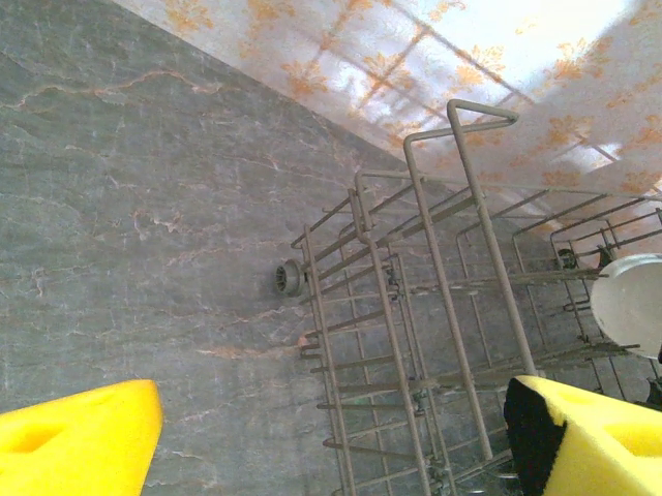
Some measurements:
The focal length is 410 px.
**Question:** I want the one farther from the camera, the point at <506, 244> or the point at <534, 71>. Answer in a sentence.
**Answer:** Of the point at <506, 244> and the point at <534, 71>, the camera is farther from the point at <506, 244>.

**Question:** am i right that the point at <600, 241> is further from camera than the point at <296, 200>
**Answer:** Yes

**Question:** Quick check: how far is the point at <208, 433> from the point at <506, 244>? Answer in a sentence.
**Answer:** The 3D distance between the point at <208, 433> and the point at <506, 244> comes to 47.8 cm.

